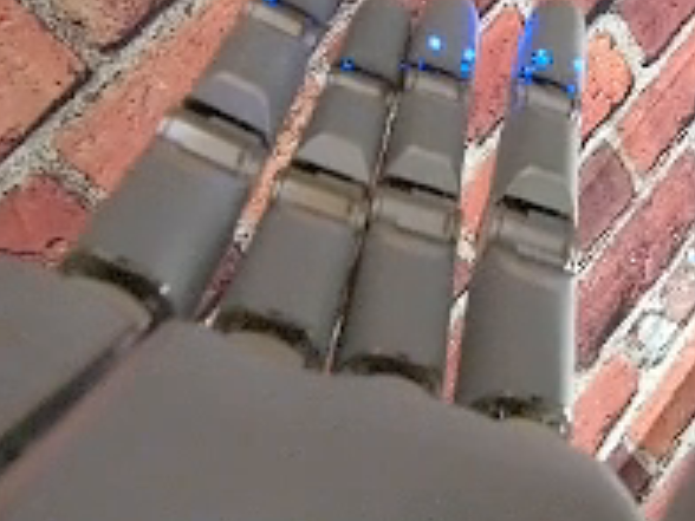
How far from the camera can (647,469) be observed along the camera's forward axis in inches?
27.18

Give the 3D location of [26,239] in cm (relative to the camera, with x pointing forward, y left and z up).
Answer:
(46.5, 16.7, 1.3)

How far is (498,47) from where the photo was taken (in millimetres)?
537

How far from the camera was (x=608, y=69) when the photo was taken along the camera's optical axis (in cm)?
57.5

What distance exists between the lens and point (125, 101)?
46.4 cm

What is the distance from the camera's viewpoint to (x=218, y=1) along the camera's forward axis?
467mm

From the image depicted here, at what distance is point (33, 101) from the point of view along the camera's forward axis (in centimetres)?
44.9

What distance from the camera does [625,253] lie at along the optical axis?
623 mm

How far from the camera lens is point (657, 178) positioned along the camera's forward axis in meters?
0.618

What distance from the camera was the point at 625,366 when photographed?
65.2cm
